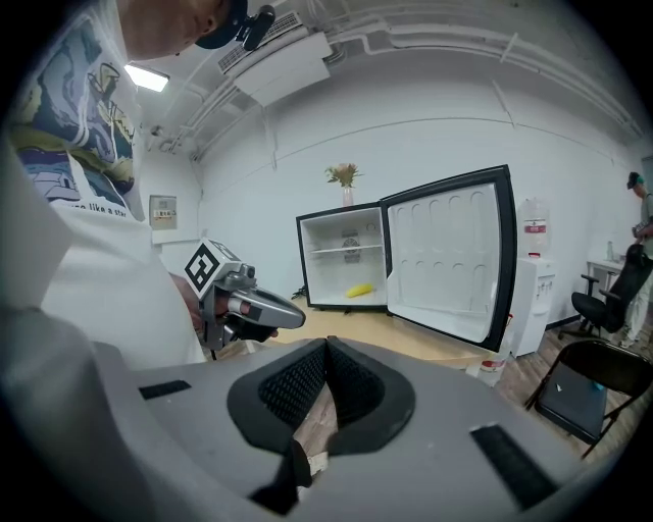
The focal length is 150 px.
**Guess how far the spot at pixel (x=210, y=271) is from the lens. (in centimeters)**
about 17 centimeters

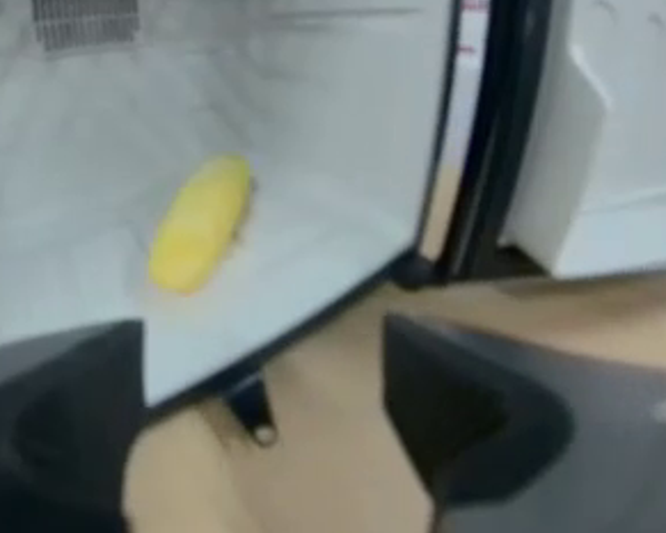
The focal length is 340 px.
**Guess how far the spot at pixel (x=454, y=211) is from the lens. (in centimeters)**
about 25 centimeters

